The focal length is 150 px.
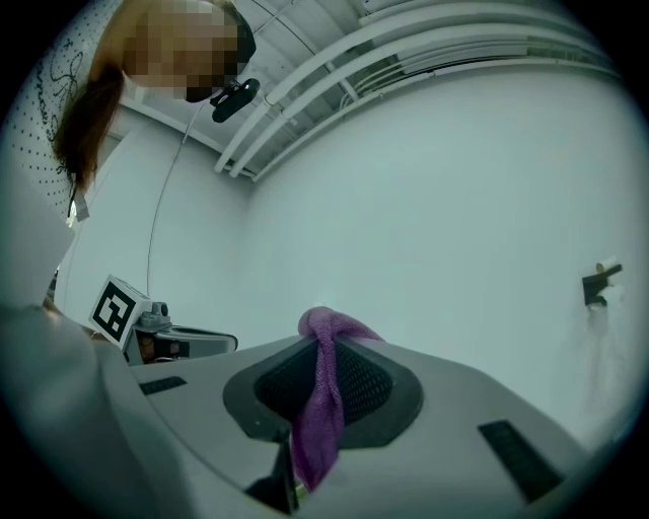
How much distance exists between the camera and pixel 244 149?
1.34 m

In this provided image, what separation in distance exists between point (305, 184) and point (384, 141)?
1.915ft

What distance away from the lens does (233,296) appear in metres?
1.27

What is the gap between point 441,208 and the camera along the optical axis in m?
0.49

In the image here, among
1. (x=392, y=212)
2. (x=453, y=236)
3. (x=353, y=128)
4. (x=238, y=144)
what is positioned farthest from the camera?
(x=238, y=144)

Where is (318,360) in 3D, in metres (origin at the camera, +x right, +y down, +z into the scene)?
(-0.005, 0.070, 0.096)

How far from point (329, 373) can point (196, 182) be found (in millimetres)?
1824

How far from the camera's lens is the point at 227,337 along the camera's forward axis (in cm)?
17.5

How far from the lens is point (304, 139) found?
109.0 centimetres

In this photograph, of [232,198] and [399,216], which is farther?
[232,198]

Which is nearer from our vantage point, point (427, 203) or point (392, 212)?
point (427, 203)

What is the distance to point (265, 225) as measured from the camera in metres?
1.21

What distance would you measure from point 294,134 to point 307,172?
2.593 ft

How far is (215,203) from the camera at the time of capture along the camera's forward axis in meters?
1.28

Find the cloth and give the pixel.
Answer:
[322, 405]

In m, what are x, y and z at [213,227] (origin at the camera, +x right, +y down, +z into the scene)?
(-1.058, -0.303, 1.236)

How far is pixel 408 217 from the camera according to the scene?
22.20 inches

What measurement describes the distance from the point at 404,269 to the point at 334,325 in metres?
0.52
